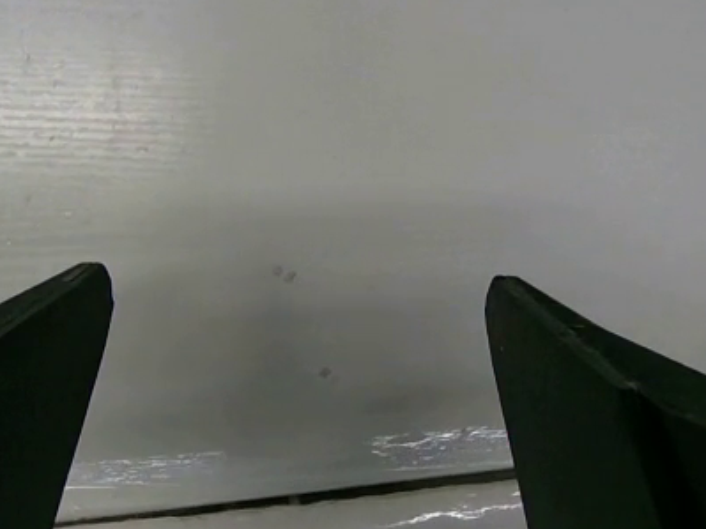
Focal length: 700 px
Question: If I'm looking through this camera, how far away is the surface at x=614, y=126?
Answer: I'd say 0.282 meters.

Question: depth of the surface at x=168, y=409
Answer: Looks like 0.247 meters.

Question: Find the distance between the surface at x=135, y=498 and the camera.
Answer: Approximately 0.247 meters.

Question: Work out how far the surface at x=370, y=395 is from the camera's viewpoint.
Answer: 0.266 meters, roughly.

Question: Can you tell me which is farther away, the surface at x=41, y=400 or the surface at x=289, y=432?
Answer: I'd go with the surface at x=289, y=432.

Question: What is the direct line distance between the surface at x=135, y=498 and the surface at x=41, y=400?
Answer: Estimated: 0.147 meters.

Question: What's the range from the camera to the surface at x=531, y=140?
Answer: Approximately 0.273 meters.

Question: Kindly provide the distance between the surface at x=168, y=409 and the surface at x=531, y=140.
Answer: It comes to 0.170 meters.

